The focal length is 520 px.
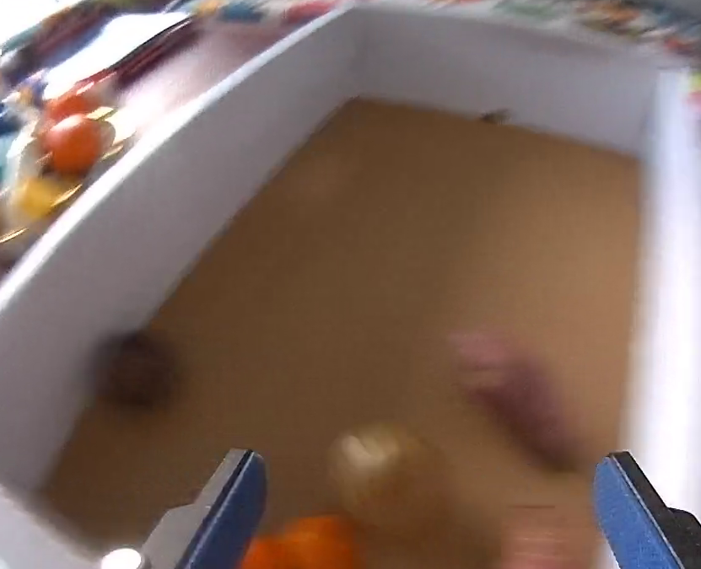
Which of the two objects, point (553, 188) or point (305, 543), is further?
point (553, 188)

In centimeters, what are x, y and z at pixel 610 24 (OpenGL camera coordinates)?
(50.4, 54.3, -87.1)

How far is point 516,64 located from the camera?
1.327ft

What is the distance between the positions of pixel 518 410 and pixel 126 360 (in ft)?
0.668

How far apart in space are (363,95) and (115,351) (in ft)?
1.117

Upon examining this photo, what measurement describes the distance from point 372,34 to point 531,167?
19.3 cm

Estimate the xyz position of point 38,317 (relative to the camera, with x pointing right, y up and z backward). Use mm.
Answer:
(-156, -13, -225)

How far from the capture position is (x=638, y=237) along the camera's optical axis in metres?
0.333

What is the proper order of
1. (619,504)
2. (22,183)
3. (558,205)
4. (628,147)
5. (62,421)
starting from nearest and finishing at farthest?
(619,504) → (62,421) → (558,205) → (628,147) → (22,183)

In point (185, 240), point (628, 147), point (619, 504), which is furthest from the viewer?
point (628, 147)

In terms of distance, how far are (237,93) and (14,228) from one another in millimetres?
291

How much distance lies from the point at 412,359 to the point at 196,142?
18.6cm

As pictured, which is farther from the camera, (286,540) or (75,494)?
(75,494)

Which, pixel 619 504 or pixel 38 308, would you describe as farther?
pixel 38 308

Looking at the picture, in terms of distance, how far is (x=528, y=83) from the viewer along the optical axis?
41.1 centimetres

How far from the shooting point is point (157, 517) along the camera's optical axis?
0.742 feet

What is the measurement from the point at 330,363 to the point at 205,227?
136 mm

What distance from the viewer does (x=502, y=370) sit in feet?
0.764

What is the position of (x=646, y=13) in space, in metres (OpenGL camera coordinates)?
(0.652, 0.647, -0.946)

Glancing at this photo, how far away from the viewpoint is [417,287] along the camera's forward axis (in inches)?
12.36

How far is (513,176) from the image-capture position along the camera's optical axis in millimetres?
385

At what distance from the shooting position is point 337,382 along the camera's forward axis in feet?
0.895

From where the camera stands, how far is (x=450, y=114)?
1.488 feet
